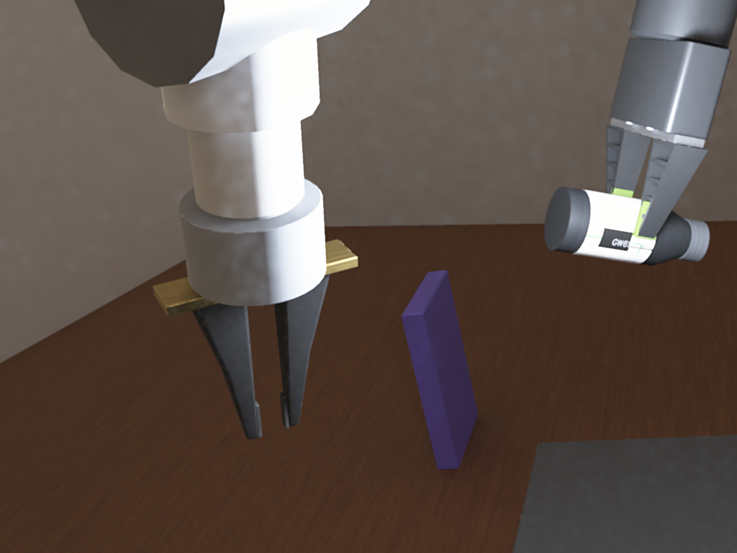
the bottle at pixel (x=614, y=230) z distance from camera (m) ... 0.6
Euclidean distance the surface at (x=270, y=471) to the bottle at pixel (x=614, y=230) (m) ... 1.8
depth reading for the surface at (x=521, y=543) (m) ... 0.9
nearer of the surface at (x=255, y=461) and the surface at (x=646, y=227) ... surface at (x=646, y=227)
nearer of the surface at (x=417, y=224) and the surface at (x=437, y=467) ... surface at (x=437, y=467)
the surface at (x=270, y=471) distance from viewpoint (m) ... 2.4
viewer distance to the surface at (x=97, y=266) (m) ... 3.9
